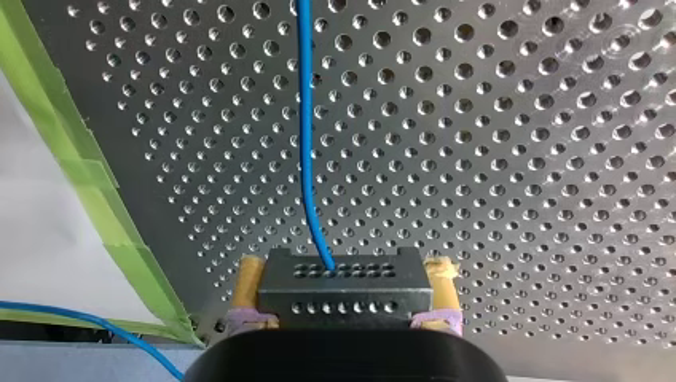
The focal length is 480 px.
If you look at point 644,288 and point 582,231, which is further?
point 644,288

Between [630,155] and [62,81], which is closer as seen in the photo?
[630,155]

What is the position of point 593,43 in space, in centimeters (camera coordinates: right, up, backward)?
(11.8, 7.5, -22.4)

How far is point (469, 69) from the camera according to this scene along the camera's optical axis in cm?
24.5

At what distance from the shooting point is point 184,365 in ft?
1.664

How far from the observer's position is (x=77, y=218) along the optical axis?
1.301ft

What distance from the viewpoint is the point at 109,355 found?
0.529 metres

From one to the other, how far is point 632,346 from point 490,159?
0.691ft

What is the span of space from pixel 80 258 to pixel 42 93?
18.0 centimetres

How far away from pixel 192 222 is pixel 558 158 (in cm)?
25.9

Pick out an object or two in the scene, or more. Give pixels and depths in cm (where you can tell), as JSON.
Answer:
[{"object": "perforated table", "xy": [518, 159], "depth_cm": 27.4}, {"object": "connector", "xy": [343, 292]}, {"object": "blue cable", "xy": [303, 118]}, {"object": "green tape", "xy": [88, 182], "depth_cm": 36.1}]

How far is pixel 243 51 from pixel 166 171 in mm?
116

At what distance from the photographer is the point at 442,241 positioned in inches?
13.00

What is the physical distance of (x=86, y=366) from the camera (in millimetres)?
546

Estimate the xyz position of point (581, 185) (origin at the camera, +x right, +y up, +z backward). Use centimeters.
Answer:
(13.9, 1.1, -27.8)

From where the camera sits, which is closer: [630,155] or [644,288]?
[630,155]

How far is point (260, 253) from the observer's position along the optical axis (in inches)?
14.96

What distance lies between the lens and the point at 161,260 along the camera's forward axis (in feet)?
1.354
